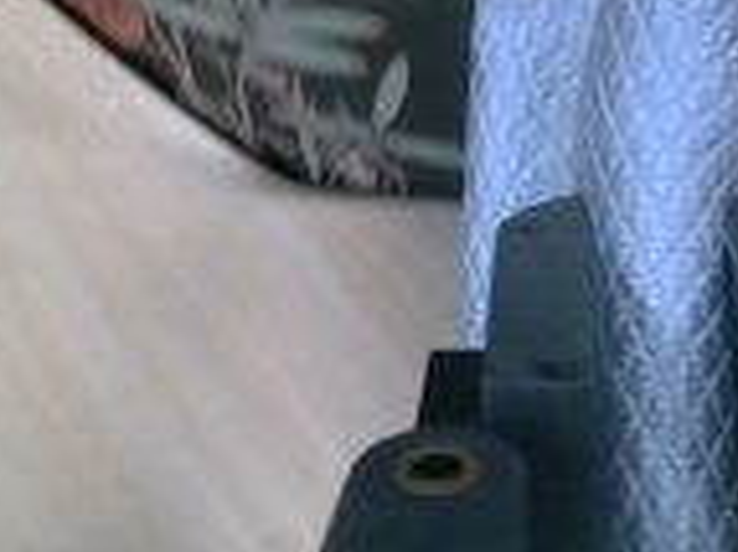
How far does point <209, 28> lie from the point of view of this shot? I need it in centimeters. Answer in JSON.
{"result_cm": 18.6}
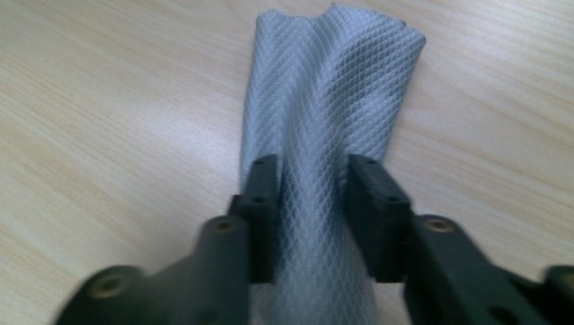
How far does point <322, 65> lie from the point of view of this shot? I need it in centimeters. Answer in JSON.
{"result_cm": 10.0}
